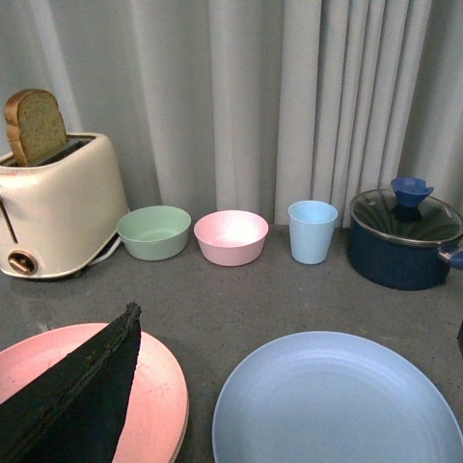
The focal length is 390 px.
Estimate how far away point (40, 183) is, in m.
0.478
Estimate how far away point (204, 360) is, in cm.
43.8
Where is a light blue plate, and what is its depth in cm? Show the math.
Pixel: (338, 406)
Edges: (218, 396), (443, 396)
Size in the image = 443 - 218 = 225 px
True size ≈ 21.6 cm
Depth = focal length * true size / size in the image = 390 * 21.6 / 225 = 37.4 cm
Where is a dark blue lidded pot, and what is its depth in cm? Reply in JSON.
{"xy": [405, 236], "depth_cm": 51.3}
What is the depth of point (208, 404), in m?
0.390
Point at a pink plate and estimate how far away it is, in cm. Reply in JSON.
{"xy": [161, 391], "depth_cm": 37.9}
